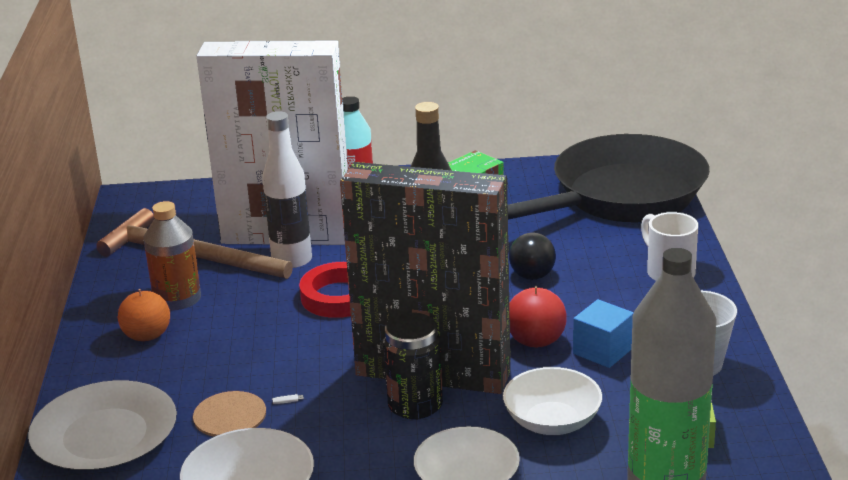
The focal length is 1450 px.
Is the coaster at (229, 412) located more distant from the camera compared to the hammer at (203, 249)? nope
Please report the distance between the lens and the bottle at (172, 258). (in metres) around 1.99 metres
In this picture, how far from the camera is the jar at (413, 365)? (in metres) around 1.74 metres
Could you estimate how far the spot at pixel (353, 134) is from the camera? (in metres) around 2.22 metres
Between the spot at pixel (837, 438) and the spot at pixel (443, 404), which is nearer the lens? the spot at pixel (443, 404)
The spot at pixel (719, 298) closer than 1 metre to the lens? nope
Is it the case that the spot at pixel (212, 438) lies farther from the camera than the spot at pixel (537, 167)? nope
